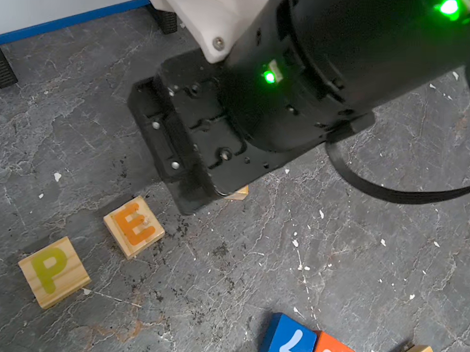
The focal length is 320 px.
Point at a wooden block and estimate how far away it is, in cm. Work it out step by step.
Position in the image: (56, 274)
Edges: (42, 249), (67, 296)
Size in the image = sqrt((67 - 42)**2 + (296 - 249)**2) = 53 px
True size ~ 3.1 cm
Depth = focal length * true size / size in the image = 320 * 3.1 / 53 = 18.7 cm
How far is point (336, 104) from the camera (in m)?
0.115
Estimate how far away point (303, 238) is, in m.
0.260
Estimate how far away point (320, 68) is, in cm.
10.6
